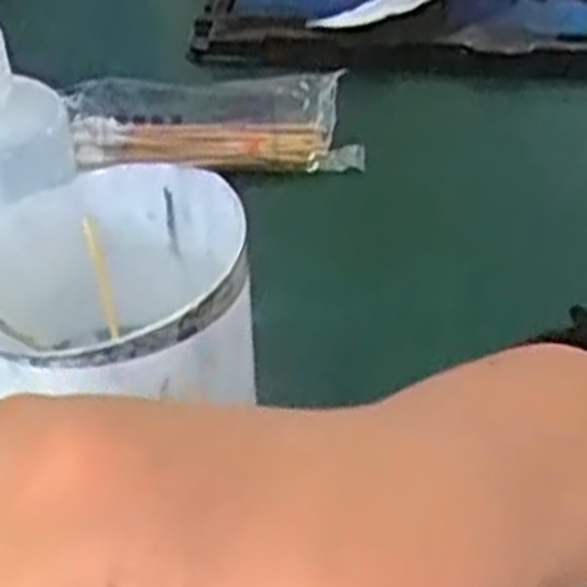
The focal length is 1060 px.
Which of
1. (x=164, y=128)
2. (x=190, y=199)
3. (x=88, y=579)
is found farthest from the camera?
(x=164, y=128)

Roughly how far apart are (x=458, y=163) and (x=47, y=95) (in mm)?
254

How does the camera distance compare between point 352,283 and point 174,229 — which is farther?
point 352,283

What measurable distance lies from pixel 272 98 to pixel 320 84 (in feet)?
0.080

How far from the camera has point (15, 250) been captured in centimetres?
33.4

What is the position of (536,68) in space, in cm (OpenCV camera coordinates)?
(13.3, -12.3, 58.3)

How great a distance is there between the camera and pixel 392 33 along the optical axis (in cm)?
58.8

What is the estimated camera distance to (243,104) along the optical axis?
52.1 centimetres

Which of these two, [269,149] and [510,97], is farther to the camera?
[510,97]

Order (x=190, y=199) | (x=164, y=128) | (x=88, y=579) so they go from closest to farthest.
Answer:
(x=88, y=579)
(x=190, y=199)
(x=164, y=128)

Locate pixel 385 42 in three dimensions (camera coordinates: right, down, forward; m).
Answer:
(0.050, -0.136, 0.584)

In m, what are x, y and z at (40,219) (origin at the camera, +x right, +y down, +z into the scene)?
(-0.079, -0.023, 0.337)

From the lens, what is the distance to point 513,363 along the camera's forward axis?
222mm

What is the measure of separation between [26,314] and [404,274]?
258mm

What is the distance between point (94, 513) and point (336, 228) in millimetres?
385

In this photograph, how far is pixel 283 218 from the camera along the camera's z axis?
50.0 cm

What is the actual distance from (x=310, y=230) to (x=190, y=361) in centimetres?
22.6

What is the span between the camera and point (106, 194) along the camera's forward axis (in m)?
0.338

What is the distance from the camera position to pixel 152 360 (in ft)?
0.914

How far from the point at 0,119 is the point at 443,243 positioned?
0.857 feet

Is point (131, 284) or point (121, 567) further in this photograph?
point (131, 284)

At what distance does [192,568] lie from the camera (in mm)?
131

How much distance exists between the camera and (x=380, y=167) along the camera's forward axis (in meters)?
0.521
